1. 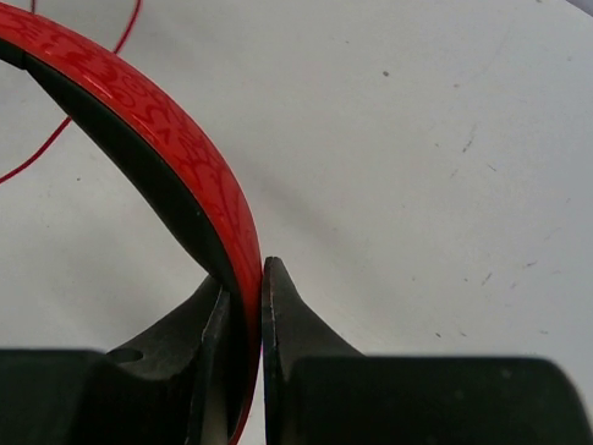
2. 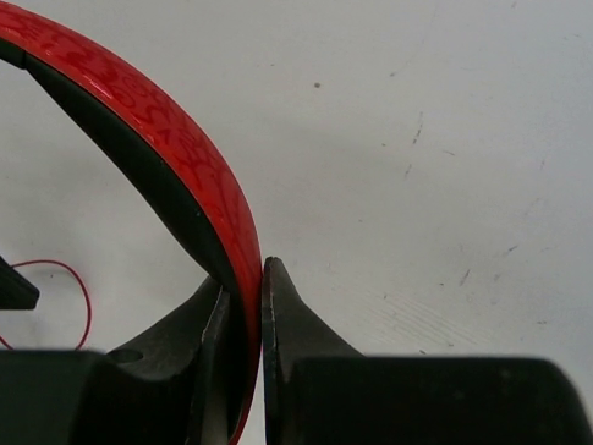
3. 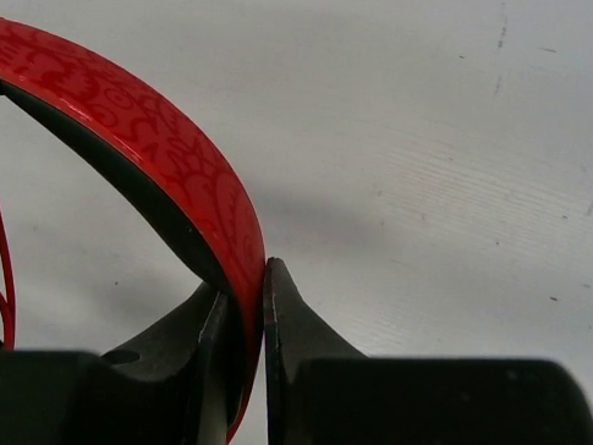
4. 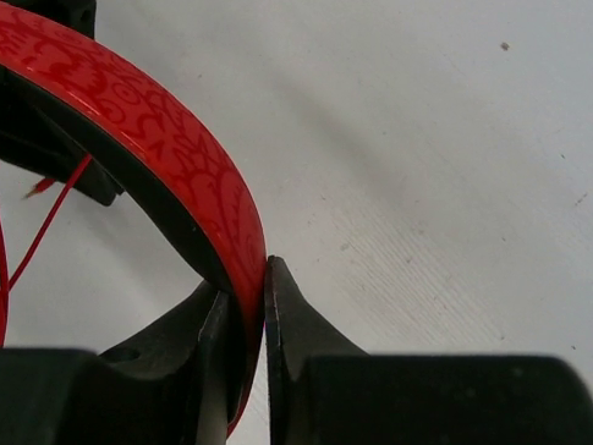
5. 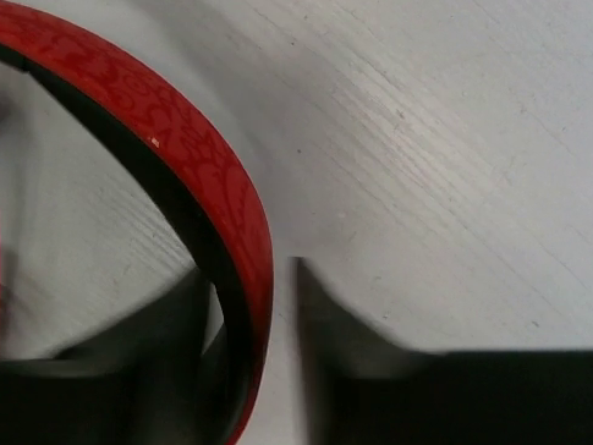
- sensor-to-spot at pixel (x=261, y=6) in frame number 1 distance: 0.528m
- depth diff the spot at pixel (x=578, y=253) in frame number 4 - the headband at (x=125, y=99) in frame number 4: 0.247m
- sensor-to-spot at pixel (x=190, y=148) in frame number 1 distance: 0.106m
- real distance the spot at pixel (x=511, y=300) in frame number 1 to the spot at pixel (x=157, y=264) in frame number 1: 0.317m
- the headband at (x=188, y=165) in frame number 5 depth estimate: 0.103m
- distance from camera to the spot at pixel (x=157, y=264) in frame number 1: 0.428m
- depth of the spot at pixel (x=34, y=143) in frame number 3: 0.473m
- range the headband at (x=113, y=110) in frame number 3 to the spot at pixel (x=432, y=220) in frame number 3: 0.299m
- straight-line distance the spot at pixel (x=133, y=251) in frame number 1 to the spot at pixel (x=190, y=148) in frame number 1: 0.351m
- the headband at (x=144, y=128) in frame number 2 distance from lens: 0.098m
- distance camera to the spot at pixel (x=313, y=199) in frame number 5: 0.177m
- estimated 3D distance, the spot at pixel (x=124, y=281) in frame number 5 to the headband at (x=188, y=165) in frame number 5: 0.101m
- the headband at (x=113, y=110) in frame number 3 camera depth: 0.098m
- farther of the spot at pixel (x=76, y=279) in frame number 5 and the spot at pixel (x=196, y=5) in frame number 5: the spot at pixel (x=76, y=279) in frame number 5
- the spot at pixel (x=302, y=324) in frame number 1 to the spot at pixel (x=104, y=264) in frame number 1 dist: 0.369m
